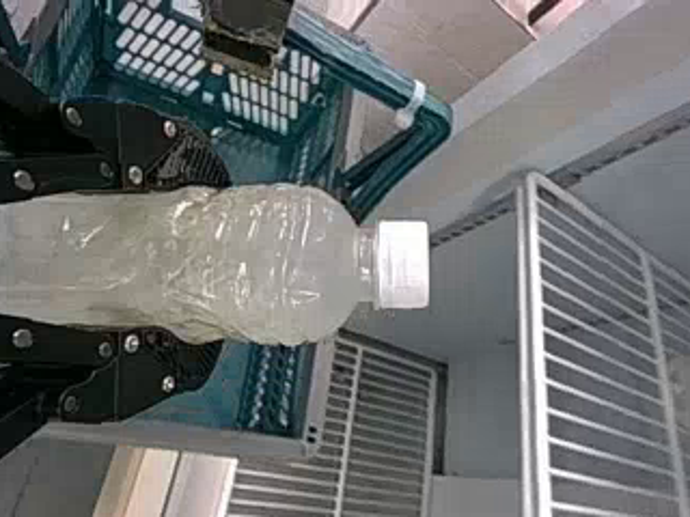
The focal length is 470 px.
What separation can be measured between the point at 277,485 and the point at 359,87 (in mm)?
600

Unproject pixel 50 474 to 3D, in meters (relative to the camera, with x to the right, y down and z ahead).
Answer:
(-0.387, 0.286, 0.641)

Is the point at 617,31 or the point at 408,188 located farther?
the point at 408,188

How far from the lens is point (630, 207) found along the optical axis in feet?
1.214

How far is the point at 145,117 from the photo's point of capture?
145 mm

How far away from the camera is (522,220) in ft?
1.060

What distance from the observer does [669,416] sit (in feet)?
1.105

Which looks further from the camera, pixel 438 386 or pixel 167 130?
pixel 438 386

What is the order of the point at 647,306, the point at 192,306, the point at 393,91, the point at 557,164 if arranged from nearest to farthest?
the point at 192,306 < the point at 393,91 < the point at 557,164 < the point at 647,306

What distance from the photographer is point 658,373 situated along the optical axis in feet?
1.174

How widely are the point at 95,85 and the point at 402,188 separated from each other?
0.886 ft

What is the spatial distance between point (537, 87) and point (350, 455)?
1.955 ft

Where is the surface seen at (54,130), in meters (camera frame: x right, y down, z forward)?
(-0.074, -0.033, 0.124)

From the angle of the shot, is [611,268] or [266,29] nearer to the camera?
[266,29]

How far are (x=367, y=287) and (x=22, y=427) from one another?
97 millimetres

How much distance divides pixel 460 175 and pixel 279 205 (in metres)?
0.255

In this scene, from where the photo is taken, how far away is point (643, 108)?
283 millimetres

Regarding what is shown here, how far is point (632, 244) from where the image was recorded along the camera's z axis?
1.315 feet

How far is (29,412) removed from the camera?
4.55 inches

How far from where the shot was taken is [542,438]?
0.832ft

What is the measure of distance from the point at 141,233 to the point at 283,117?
11.42 inches

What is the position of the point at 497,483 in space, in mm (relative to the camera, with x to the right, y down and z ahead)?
(211, 313, 636)

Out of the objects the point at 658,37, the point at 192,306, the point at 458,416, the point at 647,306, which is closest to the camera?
the point at 192,306
